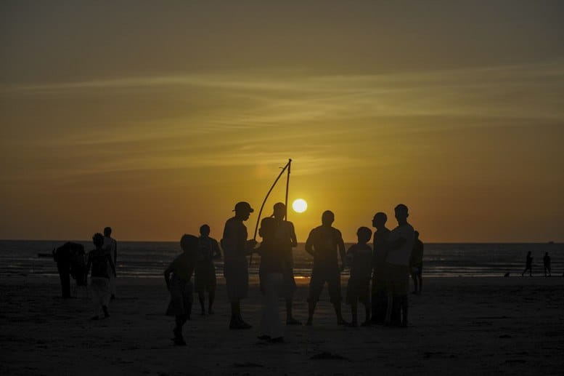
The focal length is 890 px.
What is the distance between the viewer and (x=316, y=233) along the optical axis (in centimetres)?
1595

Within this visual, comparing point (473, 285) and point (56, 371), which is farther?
point (473, 285)

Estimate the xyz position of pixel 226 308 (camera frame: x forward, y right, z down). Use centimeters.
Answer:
(2080, -131, 280)

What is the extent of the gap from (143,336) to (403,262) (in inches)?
183

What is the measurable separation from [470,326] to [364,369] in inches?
224

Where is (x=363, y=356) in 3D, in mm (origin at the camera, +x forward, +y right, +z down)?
(11469, 1048, 2170)

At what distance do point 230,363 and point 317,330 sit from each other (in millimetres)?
4336

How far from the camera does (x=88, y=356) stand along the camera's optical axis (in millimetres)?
11391

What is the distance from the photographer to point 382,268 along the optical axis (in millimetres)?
16094

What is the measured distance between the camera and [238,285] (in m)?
15.4

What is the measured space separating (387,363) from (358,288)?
524 cm

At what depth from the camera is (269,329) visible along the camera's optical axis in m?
13.2

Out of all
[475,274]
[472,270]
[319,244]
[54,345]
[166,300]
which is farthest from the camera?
[472,270]

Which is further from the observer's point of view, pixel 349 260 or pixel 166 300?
pixel 166 300

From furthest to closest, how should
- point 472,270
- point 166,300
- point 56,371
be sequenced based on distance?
1. point 472,270
2. point 166,300
3. point 56,371

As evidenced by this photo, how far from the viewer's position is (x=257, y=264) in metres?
73.3

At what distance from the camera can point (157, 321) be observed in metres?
16.9

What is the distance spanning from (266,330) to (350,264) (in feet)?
10.8

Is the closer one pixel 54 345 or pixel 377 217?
pixel 54 345

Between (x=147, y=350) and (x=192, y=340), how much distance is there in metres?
1.49

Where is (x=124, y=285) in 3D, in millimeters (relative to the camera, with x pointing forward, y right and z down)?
(32625, -5774, 3566)

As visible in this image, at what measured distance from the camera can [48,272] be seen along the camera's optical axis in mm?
56000

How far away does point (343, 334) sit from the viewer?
47.2ft
